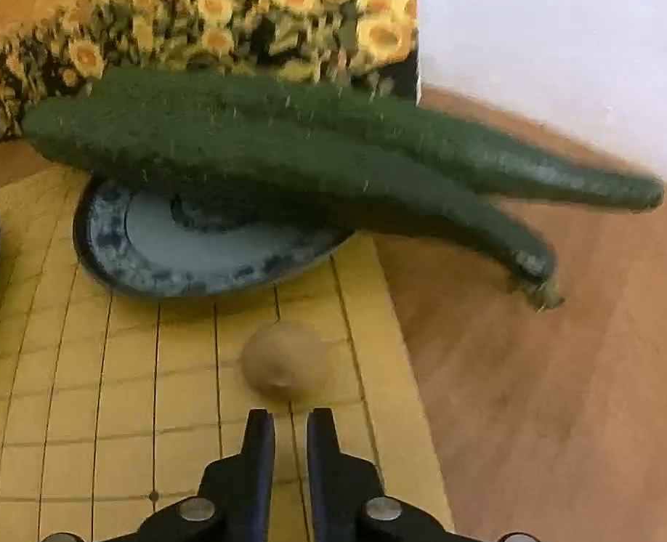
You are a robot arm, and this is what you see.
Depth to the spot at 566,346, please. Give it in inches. 5.9 in.
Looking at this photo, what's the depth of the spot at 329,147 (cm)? Estimated at 15.0 cm.
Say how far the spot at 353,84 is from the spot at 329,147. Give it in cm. Close to 12.7 cm.
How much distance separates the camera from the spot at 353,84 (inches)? The depth is 10.0 in.
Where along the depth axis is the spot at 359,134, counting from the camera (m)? Depth: 0.155 m.
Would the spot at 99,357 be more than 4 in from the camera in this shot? Yes.
